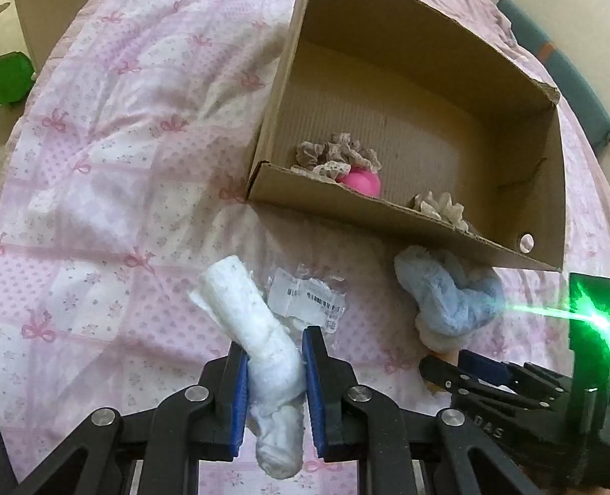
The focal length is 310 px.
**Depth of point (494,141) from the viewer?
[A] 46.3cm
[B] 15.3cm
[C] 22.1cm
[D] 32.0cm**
D

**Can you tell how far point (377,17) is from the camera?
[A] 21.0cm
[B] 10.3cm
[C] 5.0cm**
A

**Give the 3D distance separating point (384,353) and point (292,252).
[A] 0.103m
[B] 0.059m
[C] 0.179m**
A

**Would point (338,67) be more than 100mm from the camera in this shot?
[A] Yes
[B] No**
A

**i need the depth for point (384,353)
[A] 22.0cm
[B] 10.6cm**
A

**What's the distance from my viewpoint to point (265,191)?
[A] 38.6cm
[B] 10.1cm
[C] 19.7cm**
C

